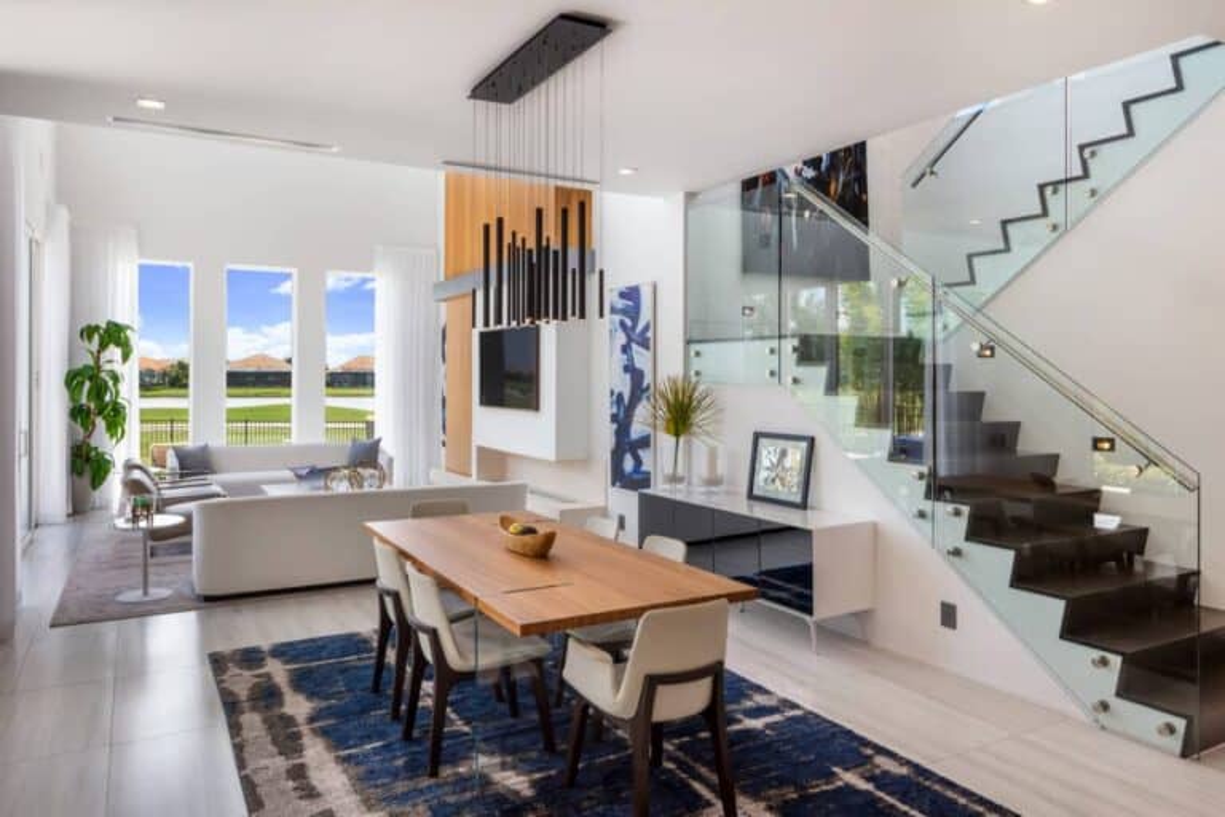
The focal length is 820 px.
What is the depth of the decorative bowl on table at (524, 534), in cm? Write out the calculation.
Edge pixels: (498, 521), (556, 540)
Real size ~ 26.0 cm
Apparent size = sqrt((556 - 498)**2 + (540 - 521)**2) = 61 px
Depth = focal length * real size / apparent size = 820 * 26.0 / 61 = 349.5 cm
